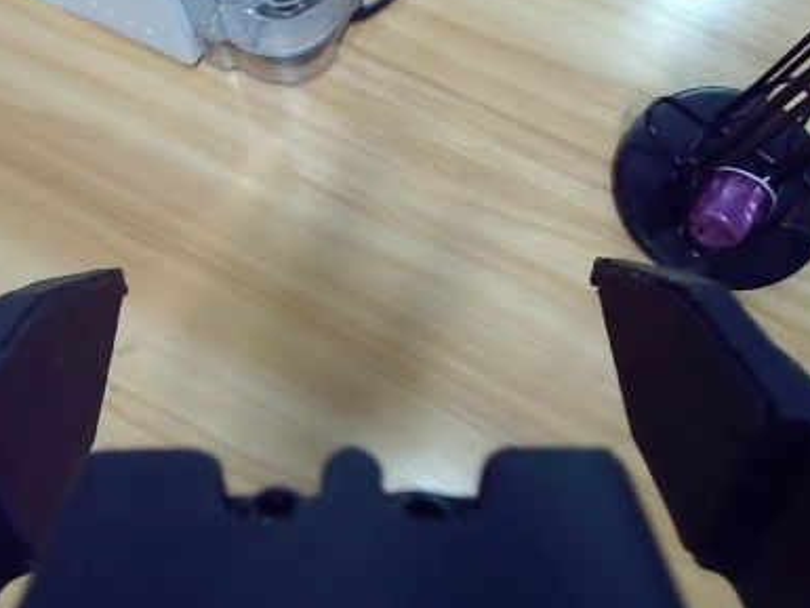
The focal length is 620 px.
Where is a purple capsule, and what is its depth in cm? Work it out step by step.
Position in the image: (726, 205)
Endpoints: (711, 248), (749, 173)
Apparent size = √((749 - 711)² + (248 - 173)²) = 84 px
Physical size ≈ 3.7 cm
Depth = focal length × physical size / apparent size = 620 × 3.7 / 84 = 27.3 cm
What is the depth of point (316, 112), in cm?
34.4
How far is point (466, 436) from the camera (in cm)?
30.8
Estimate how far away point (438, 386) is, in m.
0.31
